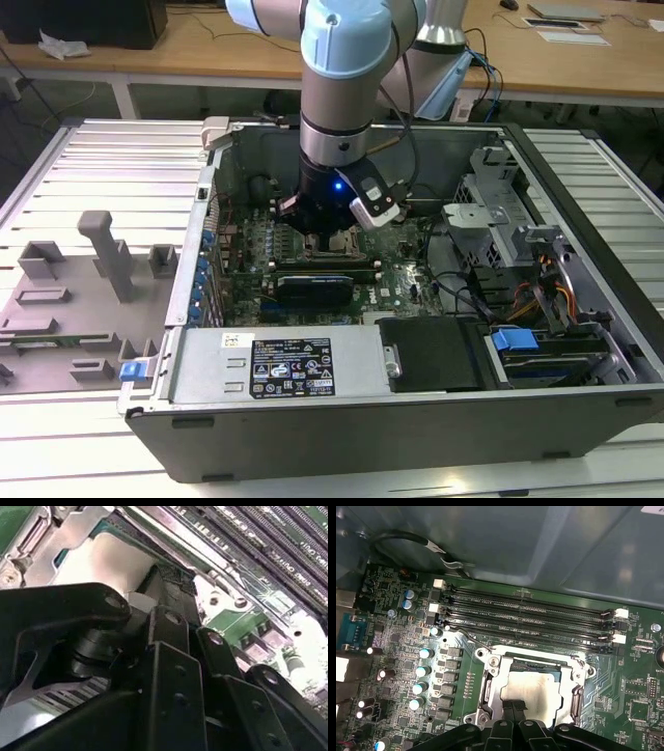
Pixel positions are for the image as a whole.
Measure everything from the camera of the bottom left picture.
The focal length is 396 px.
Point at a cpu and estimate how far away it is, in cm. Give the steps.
Position in the image: (112, 560)
Opposite edges: (69, 551), (135, 587)
Size in pixels = √((135 − 69)² + (587 − 551)²) = 75 px
True size ≈ 3.0 cm
Depth = focal length × true size / size in pixels = 396 × 3.0 / 75 = 15.8 cm
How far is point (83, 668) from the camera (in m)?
0.11
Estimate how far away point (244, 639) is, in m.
0.18
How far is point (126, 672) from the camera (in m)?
0.10
